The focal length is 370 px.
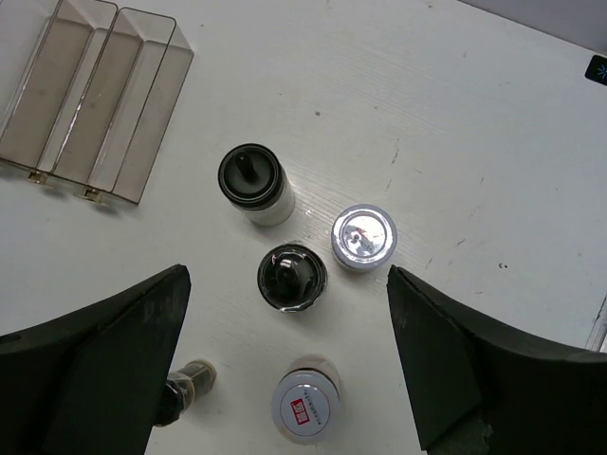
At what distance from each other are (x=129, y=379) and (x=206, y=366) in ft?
1.148

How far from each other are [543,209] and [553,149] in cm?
7.6

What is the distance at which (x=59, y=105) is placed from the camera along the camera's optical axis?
1.658 ft

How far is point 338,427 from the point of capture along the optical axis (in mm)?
411

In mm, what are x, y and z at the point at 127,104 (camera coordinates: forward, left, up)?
(496, 237, 173)

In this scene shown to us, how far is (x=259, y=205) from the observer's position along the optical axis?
35.3cm

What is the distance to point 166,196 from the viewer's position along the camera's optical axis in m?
0.471

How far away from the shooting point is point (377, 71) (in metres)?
0.472

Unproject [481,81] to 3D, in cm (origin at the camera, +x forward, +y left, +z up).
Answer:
(45.8, -22.1, 18.8)

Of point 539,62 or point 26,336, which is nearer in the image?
point 26,336

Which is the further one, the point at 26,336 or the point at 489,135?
the point at 489,135

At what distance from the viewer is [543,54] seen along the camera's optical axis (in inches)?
17.97

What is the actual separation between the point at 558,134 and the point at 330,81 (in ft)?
0.930

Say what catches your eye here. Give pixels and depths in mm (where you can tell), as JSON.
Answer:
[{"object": "black-capped clear bottle", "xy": [293, 278]}, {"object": "silver-lidded jar", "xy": [364, 236], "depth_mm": 346}, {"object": "white-lidded jar", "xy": [305, 406], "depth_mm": 327}, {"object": "white-filled black-capped bottle", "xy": [251, 182], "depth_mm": 347}]

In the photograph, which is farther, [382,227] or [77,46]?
[77,46]

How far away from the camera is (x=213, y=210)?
46.2 centimetres

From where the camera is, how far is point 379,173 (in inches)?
17.76

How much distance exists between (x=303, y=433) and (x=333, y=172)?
0.939ft
